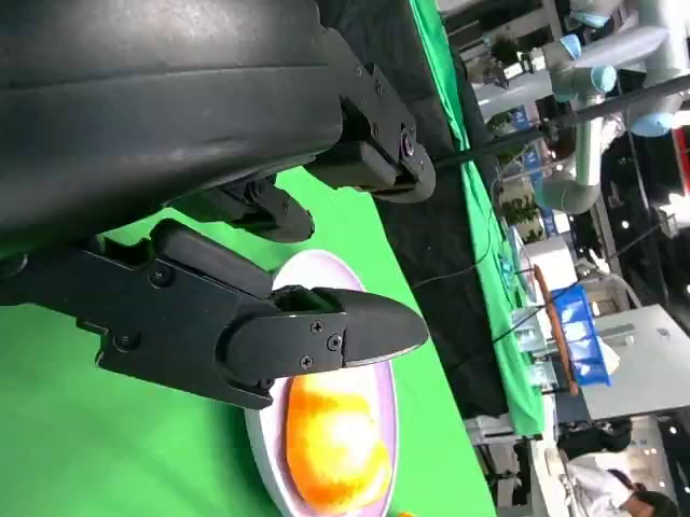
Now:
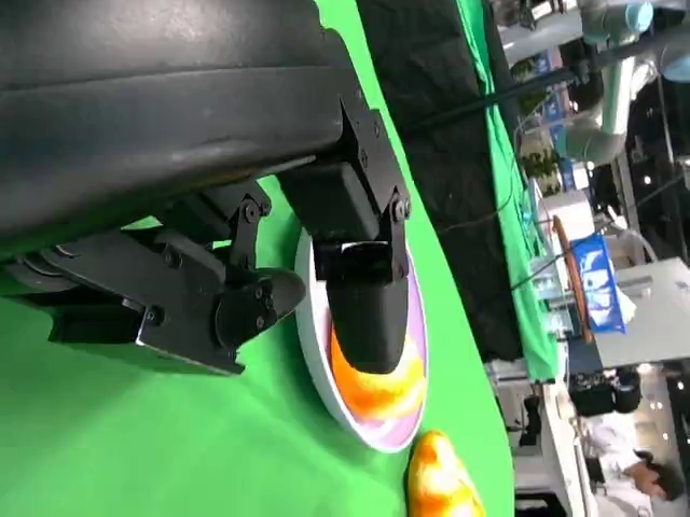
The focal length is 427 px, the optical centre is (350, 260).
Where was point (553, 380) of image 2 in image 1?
[540, 436]
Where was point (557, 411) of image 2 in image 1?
[547, 468]
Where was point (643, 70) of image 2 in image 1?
[611, 126]
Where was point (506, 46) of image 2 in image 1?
[481, 103]
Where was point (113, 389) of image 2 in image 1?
out of view
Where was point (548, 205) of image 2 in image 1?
[529, 252]
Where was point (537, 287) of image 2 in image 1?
[519, 339]
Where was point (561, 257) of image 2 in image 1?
[542, 308]
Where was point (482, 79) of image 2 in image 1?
[457, 136]
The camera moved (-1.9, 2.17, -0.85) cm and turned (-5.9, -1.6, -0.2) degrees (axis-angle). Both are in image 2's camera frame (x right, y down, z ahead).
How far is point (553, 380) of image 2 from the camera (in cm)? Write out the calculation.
Same point in image 1: (540, 436)
Lens distortion: small
Corrected for the turn = (540, 436) rotated by (5.9, 1.6, 0.2) degrees = (547, 389)
Parallax in y = 389 - 380 = 9 px, too small to triangulate
Depth by eye ≈ 104.3 cm
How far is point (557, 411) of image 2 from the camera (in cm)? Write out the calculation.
Same point in image 1: (547, 468)
Lens distortion: small
Corrected for the turn = (547, 468) rotated by (5.9, 1.6, 0.2) degrees = (552, 419)
Parallax in y = 419 - 411 = 8 px, too small to triangulate
Depth by eye ≈ 112.8 cm
